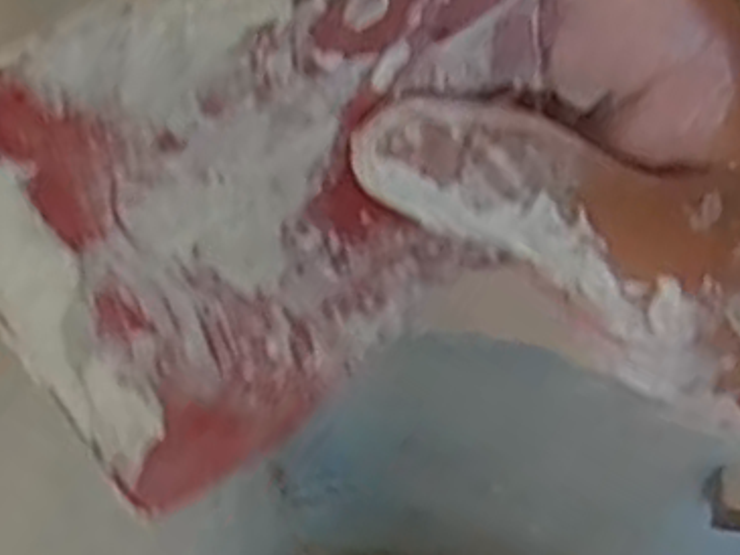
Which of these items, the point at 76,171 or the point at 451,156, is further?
the point at 451,156

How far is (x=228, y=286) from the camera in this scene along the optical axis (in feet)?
0.713

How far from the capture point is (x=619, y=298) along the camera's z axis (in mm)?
221

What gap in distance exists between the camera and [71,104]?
0.560ft

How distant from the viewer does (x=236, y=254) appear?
21.2cm

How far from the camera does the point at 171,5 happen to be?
0.551ft

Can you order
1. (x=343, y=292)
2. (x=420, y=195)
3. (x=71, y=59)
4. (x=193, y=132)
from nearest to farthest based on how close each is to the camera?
(x=71, y=59) < (x=193, y=132) < (x=420, y=195) < (x=343, y=292)

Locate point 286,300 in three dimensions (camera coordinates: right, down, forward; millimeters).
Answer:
(-15, 4, 230)

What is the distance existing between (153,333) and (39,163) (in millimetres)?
49

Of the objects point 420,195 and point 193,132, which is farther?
point 420,195

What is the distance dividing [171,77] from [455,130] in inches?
2.14

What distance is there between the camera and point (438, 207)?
212 millimetres

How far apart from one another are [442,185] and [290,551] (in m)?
1.343

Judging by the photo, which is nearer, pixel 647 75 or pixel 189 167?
pixel 189 167

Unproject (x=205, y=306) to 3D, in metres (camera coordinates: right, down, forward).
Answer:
(-0.029, 0.005, 0.218)

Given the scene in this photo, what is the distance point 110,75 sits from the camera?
0.171 m

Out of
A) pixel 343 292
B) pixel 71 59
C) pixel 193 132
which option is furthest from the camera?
pixel 343 292

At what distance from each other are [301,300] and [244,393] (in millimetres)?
24

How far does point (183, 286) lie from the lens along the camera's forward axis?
211mm

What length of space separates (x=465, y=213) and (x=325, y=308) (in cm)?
4.0

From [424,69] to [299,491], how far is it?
130.3cm

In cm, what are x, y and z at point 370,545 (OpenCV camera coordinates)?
(-0.1, 32.0, 150.9)

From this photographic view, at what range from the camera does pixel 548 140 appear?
0.215 meters
